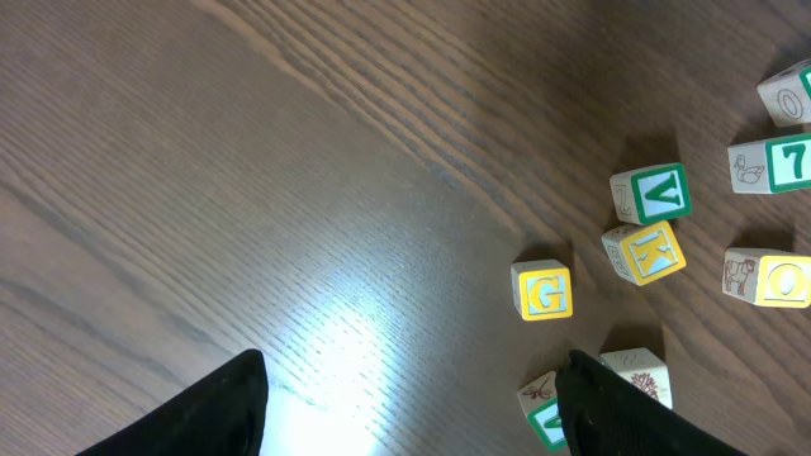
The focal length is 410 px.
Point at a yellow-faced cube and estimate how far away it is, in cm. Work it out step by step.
Position in the image: (541, 279)
Edge pixels: (513, 292), (571, 287)
Size in the image = √((571 - 513)² + (292 - 287)²) = 58 px
Real size ≈ 3.4 cm
Distance = focal length × real size / size in the image = 410 × 3.4 / 58 = 24.0 cm
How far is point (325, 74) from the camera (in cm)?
27.3
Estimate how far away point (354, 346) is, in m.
0.29
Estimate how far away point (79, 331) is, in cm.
30.7
